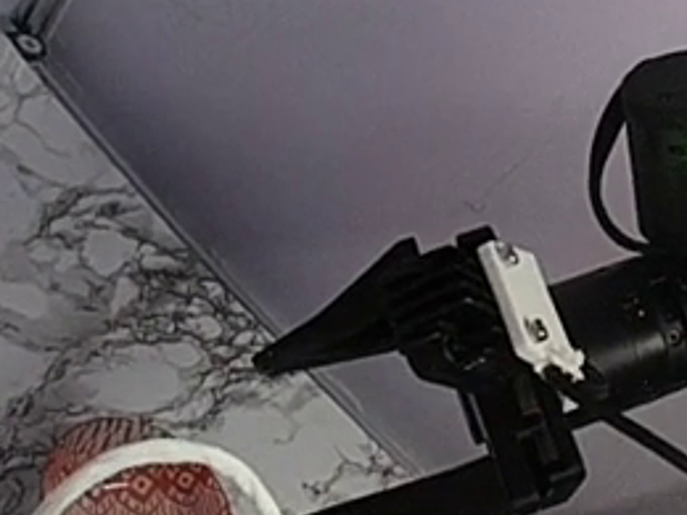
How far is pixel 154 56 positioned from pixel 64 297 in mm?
279

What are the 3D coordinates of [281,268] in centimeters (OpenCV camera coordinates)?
(-5.5, 1.0, 79.6)

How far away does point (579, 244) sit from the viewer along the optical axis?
0.668 m

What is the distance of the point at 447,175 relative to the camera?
0.701m

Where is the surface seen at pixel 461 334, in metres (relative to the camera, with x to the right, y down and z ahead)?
(0.032, 0.021, 0.240)

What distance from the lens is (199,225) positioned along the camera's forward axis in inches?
32.57

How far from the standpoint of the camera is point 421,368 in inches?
9.77

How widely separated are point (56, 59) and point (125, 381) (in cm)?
39.6

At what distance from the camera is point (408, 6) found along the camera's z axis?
67.7 centimetres

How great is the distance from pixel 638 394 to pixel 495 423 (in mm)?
60

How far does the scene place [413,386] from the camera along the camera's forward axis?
75.8 cm

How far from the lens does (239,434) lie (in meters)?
0.634

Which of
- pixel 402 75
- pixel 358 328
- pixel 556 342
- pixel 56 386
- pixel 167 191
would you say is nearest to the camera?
pixel 556 342

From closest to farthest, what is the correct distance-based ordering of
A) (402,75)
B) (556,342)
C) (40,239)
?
1. (556,342)
2. (40,239)
3. (402,75)

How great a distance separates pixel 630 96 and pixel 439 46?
0.403m

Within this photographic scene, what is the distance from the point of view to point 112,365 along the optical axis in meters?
0.606

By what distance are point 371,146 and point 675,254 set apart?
441mm

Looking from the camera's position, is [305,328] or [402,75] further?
[402,75]

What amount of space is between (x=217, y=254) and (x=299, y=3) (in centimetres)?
24.8

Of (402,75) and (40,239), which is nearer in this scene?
(40,239)

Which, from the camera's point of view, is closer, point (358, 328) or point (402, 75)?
point (358, 328)

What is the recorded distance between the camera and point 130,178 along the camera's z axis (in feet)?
2.538

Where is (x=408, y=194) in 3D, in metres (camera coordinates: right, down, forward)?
(0.052, -0.051, 0.721)
